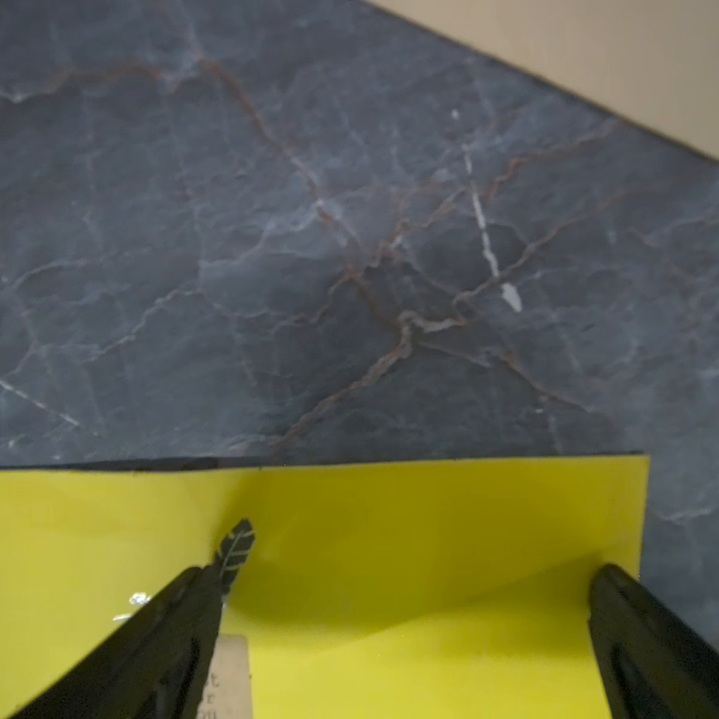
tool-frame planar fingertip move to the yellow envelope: right: 1 millimetre, down: 6 millimetres
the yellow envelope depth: 98 millimetres
